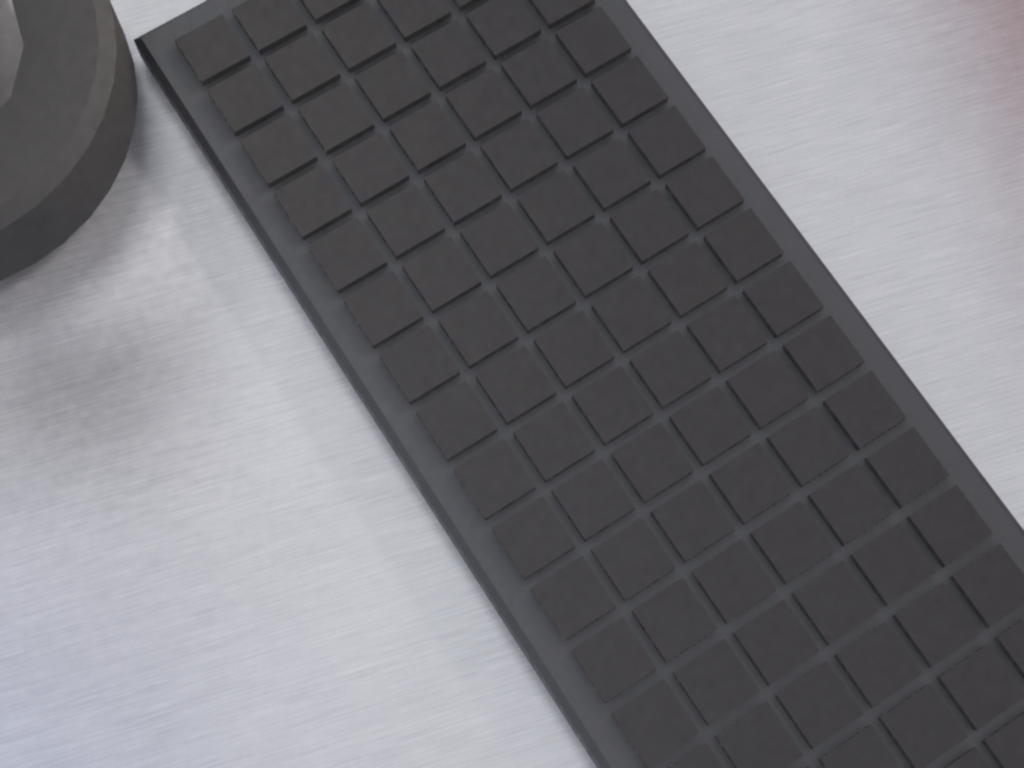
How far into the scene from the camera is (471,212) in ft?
1.422

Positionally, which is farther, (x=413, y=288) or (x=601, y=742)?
(x=413, y=288)

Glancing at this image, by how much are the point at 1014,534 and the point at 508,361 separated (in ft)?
0.469

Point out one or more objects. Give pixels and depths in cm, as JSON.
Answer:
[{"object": "keyboard", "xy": [618, 380], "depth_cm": 41.9}]

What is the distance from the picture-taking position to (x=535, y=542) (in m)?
0.406

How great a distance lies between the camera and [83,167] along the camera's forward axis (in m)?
0.425

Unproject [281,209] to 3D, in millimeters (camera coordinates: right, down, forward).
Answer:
(-65, -49, 436)

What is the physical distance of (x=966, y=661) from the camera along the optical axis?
1.307 feet

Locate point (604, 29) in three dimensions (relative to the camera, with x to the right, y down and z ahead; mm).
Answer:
(27, -104, 451)

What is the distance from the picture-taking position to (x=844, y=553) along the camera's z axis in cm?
40.9

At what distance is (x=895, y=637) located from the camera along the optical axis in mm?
400

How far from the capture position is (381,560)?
42.1 cm

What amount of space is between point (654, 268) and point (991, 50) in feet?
0.439

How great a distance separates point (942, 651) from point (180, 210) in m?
0.246

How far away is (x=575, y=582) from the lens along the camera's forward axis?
40.3 cm

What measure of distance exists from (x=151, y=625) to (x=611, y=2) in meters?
0.222
